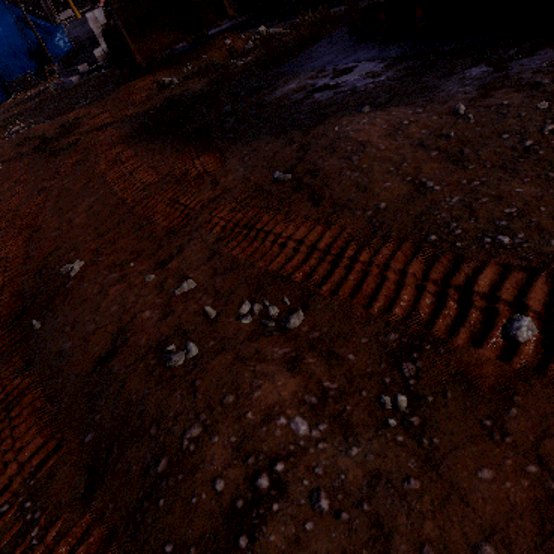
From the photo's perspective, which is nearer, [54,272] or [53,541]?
[53,541]

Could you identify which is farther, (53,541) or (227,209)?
(227,209)

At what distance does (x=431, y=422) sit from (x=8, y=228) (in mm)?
7972

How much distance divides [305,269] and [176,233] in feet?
6.95

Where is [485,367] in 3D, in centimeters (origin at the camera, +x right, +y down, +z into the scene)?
(104, 45, 268)

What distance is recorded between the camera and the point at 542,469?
2.29 metres

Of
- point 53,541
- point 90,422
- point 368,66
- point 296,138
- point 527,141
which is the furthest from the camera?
point 368,66

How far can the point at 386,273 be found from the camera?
3.46 m

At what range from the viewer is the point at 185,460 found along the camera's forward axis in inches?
102

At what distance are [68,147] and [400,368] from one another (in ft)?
36.1

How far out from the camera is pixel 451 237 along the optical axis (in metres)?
3.65

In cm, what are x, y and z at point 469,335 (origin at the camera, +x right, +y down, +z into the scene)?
(104, 31, 287)

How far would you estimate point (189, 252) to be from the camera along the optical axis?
15.7ft

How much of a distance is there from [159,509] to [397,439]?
4.14 feet

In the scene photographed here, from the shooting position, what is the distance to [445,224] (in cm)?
378

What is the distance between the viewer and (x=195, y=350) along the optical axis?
11.0 ft

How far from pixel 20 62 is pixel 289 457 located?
177 feet

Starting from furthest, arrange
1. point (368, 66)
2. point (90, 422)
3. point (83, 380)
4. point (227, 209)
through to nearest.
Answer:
point (368, 66) > point (227, 209) > point (83, 380) > point (90, 422)

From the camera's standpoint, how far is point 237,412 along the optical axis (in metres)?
2.71

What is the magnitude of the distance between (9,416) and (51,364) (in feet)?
1.85

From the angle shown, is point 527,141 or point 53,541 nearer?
point 53,541

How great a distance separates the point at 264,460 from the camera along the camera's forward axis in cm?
249

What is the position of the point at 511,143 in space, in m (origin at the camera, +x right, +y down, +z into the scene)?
(1.97, -1.16, 4.40)
